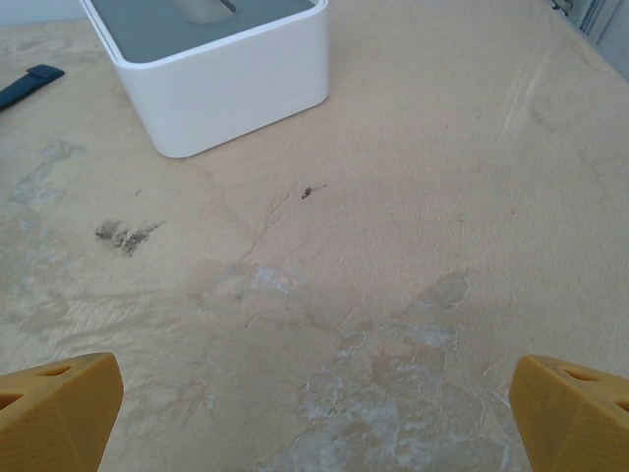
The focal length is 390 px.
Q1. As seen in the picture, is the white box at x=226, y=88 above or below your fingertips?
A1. above

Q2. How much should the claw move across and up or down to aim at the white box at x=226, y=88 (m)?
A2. left 0.050 / up 0.048

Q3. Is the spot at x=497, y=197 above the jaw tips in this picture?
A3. yes

